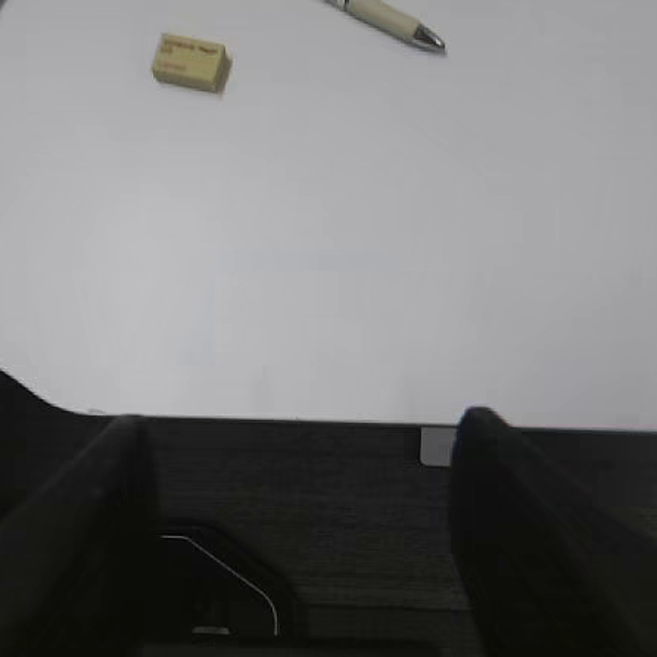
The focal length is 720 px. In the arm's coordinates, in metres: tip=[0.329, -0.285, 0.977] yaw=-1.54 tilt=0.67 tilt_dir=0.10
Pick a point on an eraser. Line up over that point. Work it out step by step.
Eraser: at (189, 62)
Spot straight below the gripper: (332, 491)
Error right in the image ≈ -0.062 m
Error up in the image ≈ 0.199 m
Image right, in the arm's axes = (cos(yaw), sin(yaw)) = (cos(-1.54), sin(-1.54)) = (0.031, -1.000)
Image up, in the arm's axes = (-sin(yaw), cos(yaw)) = (1.000, 0.031)
Move = error right × image right + error up × image up = -0.062 × (0.031, -1.000) + 0.199 × (1.000, 0.031) = (0.197, 0.068) m
Target = tip + move = (0.329, -0.285) + (0.197, 0.068) = (0.526, -0.217) m
Length of the move = √(0.197² + 0.068²) = 0.208 m
Lined up before the move (within 0.02 m)? 0.208 ≥ 0.02, so no
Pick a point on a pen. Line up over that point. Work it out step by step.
Pen: at (416, 36)
Spot straight below the gripper: (332, 491)
Error right in the image ≈ 0.049 m
Error up in the image ≈ 0.213 m
Image right, in the arm's axes = (cos(yaw), sin(yaw)) = (cos(-1.54), sin(-1.54)) = (0.031, -1.000)
Image up, in the arm's axes = (-sin(yaw), cos(yaw)) = (1.000, 0.031)
Move = error right × image right + error up × image up = 0.049 × (0.031, -1.000) + 0.213 × (1.000, 0.031) = (0.215, -0.042) m
Target = tip + move = (0.329, -0.285) + (0.215, -0.042) = (0.544, -0.327) m
Length of the move = √(0.215² + (-0.042)²) = 0.219 m
Lined up before the move (within 0.02 m)? 0.219 ≥ 0.02, so no
